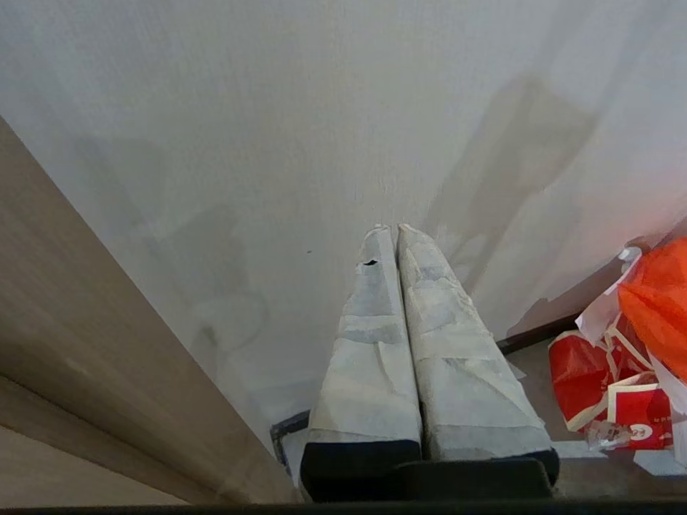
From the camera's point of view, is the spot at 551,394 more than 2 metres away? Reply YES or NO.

NO

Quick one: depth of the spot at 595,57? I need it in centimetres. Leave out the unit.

33.4

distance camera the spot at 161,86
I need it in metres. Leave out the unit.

0.249

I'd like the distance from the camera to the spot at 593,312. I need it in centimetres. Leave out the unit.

59.4

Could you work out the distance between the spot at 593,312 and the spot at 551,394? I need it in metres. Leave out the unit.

0.209

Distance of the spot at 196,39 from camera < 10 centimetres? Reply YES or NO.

NO

